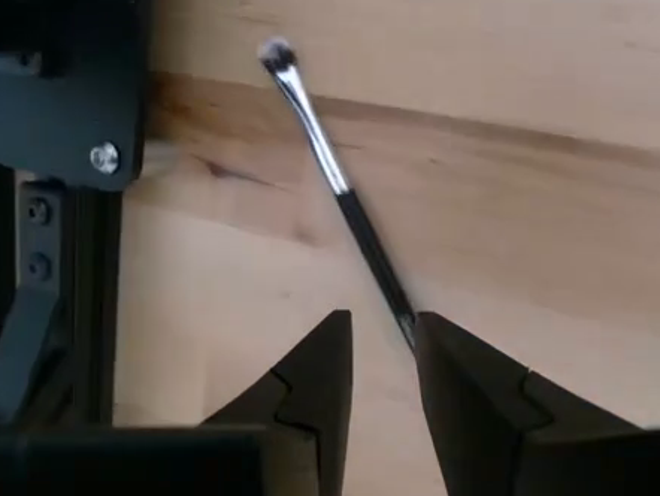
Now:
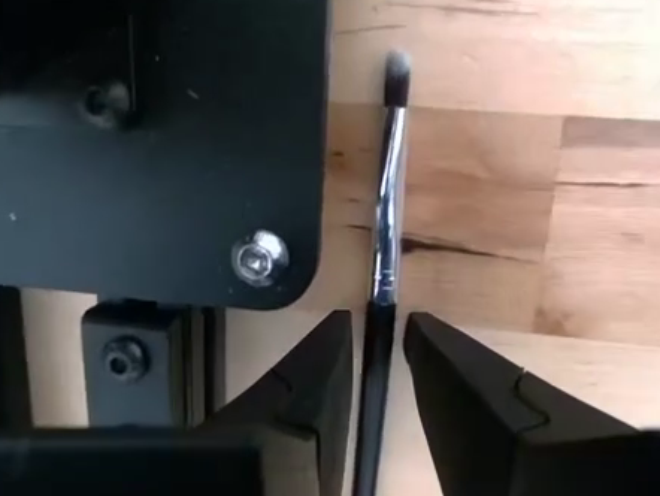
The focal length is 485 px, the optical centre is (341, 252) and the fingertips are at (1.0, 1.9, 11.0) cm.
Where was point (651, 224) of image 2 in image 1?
[366, 174]
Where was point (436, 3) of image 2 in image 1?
[248, 16]
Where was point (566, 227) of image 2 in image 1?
[315, 171]
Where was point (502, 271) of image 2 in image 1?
[276, 196]
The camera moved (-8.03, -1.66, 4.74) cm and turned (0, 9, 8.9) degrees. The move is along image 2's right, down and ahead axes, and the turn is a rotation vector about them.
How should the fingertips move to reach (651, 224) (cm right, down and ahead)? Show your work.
In image 1: (366, 174)
Lens distortion: small
Corrected for the turn = (366, 174) rotated by (0, -9, -8.9) degrees = (277, 177)
Shift in x = 277 - 651 = -374 px
Pixels from centre = 277 - 341 = -64 px
Depth = (focal length × move right - pixels from centre × move ahead) / shift = (485 × (-8.03) - (-64) × 4.74) / (-374) = (-3894.55 - (-303.36)) / (-374) = -3591.19 / (-374) = 9.6 cm
Right of the camera = (x - centre x) × depth / focal length = (651 - 341) × 9.6 / 485 = 6.1 cm
Down from the camera = (y - centre y) × depth / focal length = (224 - 252) × 9.6 / 485 = -0.6 cm
Offset = (right, down, depth) - fingertips = (6.1, -0.6, 9.6) - (1.0, 1.9, 11.0) = (5.1, -2.5, -1.4) cm
Would the fingertips close on that exact spot? no
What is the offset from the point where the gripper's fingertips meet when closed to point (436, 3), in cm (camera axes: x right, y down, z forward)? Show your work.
In image 1: (248, 16)
Lens distortion: small
Corrected for the turn = (248, 16) rotated by (0, -9, -8.9) degrees = (128, 28)
Shift in x = 128 - 436 = -308 px
Pixels from centre = 128 - 341 = -213 px
Depth = (focal length × move right - pixels from centre × move ahead) / shift = (485 × (-8.03) - (-213) × 4.74) / (-308) = (-3894.55 - (-1009.62)) / (-308) = -2884.93 / (-308) = 9.4 cm
Right of the camera = (x - centre x) × depth / focal length = (436 - 341) × 9.4 / 485 = 1.8 cm
Down from the camera = (y - centre y) × depth / focal length = (3 - 252) × 9.4 / 485 = -4.8 cm
Offset = (right, down, depth) - fingertips = (1.8, -4.8, 9.4) - (1.0, 1.9, 11.0) = (0.8, -6.7, -1.6) cm
Would the fingertips close on that exact spot? no
